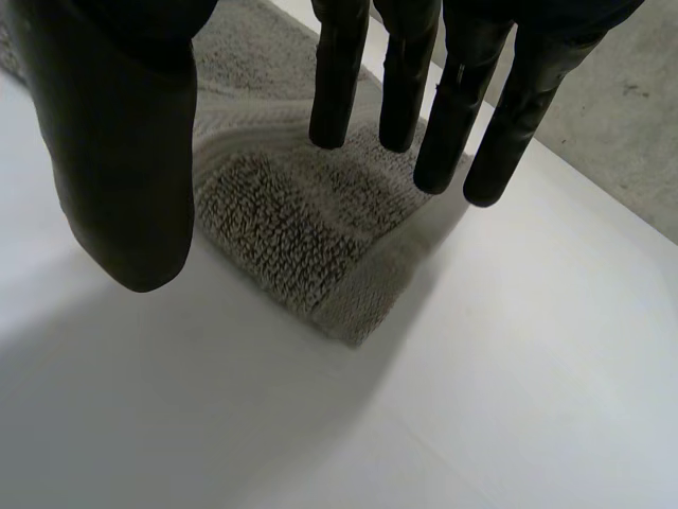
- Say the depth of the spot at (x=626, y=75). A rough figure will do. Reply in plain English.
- Depth: 493 mm.
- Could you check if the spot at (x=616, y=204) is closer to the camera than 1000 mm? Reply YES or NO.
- YES
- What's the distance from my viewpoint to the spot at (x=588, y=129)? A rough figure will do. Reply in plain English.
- That's 533 mm.
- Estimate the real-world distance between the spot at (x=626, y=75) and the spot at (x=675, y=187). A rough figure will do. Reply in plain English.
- Straight line: 151 mm.
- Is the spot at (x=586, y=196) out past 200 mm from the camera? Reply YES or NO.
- YES
